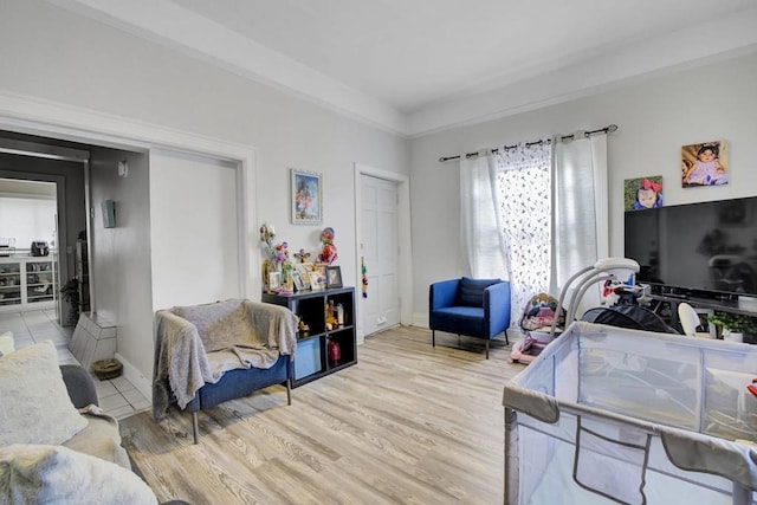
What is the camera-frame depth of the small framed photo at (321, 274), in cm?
340.7
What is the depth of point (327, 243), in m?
3.58
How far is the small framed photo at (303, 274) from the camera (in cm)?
331.4
